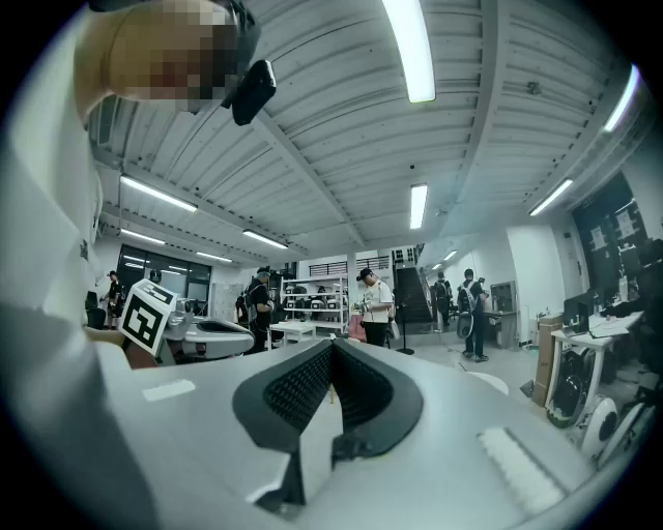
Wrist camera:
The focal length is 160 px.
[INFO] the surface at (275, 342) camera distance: 3.4 metres.
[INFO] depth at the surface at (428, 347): 3.0 metres.
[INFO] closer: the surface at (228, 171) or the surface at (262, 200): The surface at (228, 171).
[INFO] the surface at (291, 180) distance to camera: 2.0 metres.
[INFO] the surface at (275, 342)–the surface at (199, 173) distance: 3.7 metres.
